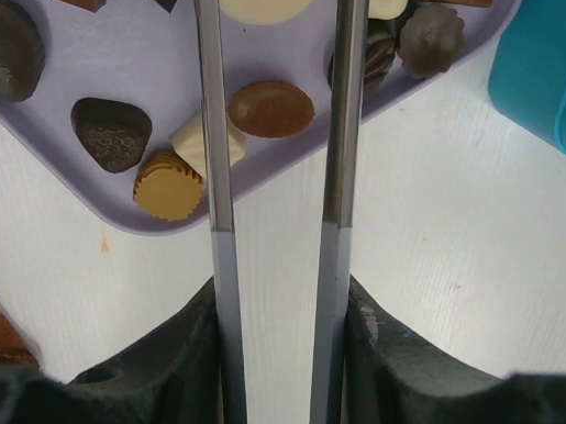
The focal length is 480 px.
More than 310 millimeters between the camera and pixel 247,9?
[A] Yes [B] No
B

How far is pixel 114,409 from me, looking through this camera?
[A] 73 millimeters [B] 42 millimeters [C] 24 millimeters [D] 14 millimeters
B

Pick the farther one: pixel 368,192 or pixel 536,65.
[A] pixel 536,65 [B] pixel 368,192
B

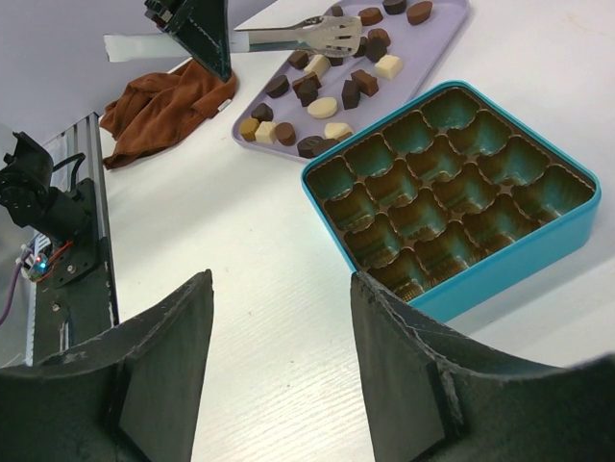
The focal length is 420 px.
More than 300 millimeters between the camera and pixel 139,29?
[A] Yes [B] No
A

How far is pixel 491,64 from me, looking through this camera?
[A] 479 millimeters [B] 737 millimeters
A

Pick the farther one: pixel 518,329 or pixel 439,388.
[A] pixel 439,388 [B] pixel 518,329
B

